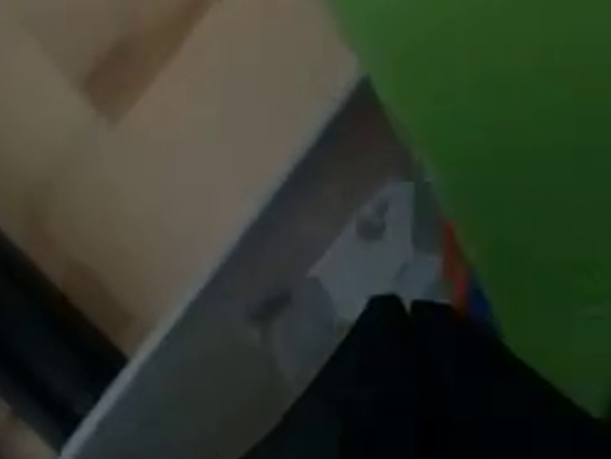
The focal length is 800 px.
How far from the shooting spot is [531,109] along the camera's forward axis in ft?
0.245

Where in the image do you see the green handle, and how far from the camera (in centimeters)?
(536, 42), 7.2 centimeters

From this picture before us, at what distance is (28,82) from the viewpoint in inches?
7.85

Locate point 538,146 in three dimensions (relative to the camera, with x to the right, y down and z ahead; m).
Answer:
(0.023, -0.008, 0.076)

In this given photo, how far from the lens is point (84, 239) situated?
206 millimetres

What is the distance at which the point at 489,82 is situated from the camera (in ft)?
0.247

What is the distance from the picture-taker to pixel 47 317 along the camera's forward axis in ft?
0.667

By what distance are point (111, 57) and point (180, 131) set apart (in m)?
0.024

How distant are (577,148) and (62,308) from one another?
0.161 metres

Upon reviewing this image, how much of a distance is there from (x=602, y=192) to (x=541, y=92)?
0.038ft

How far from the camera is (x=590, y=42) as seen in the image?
70 millimetres

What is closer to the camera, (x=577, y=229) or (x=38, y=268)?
(x=577, y=229)

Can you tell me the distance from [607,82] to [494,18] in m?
0.012

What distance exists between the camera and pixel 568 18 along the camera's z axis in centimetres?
7.0

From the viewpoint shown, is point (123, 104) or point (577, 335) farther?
point (123, 104)

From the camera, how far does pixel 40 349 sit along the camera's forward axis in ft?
0.662

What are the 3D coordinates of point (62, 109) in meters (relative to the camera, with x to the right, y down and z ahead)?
(-0.060, -0.030, 0.199)

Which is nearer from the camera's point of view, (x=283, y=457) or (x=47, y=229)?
(x=283, y=457)
